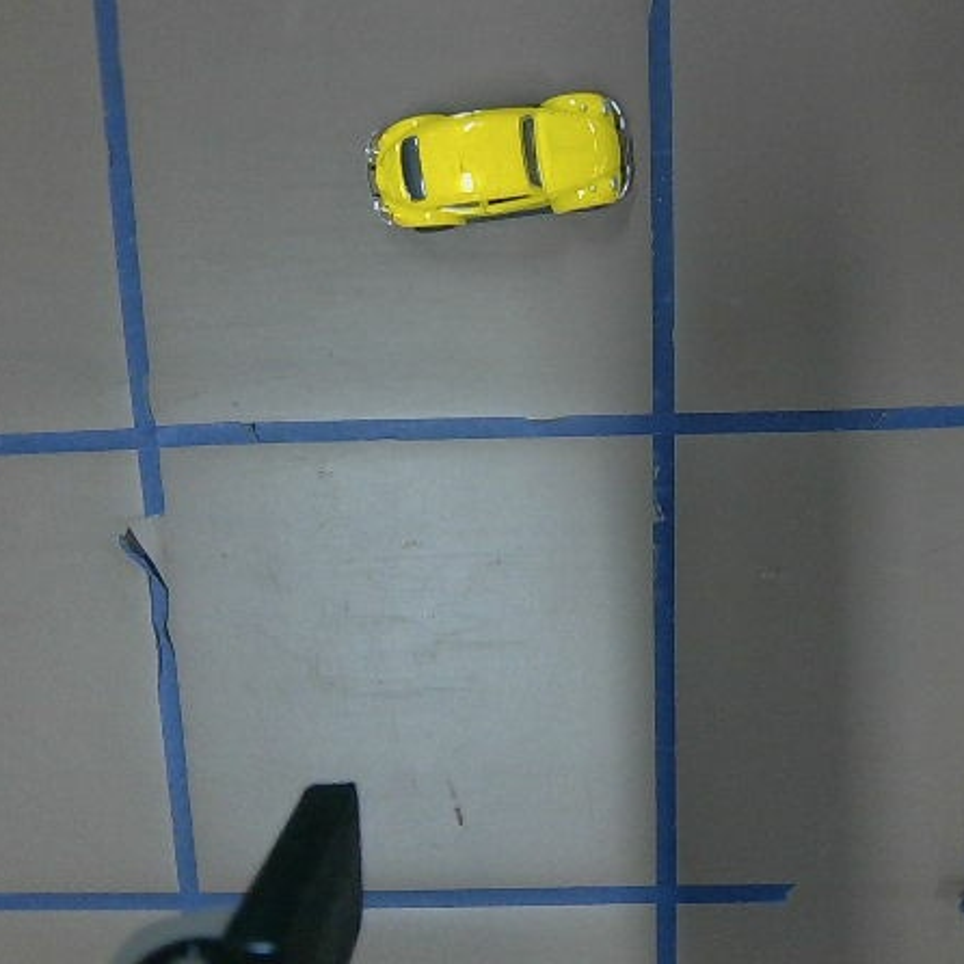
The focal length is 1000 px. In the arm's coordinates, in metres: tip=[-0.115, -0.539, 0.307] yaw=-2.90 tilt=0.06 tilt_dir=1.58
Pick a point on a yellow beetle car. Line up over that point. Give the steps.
Yellow beetle car: at (442, 169)
Going straight down, the gripper lands at: (616, 465)
Error right in the picture: about -0.074 m
Error up in the picture: about 0.131 m
Picture right, in the arm's axes = (cos(yaw), sin(yaw)) = (cos(-2.90), sin(-2.90)) = (-0.971, -0.239)
Picture up, in the arm's axes = (-sin(yaw), cos(yaw)) = (0.239, -0.971)
Move = error right * picture right + error up * picture up = -0.074 * (-0.971, -0.239) + 0.131 * (0.239, -0.971) = (0.103, -0.110) m
New position = tip + move = (-0.115, -0.539) + (0.103, -0.110) = (-0.012, -0.649) m
Distance to move = sqrt(0.103^2 + (-0.110)^2) = 0.151 m
Lined up to begin with (within 0.02 m)? 0.151 >= 0.02, so no
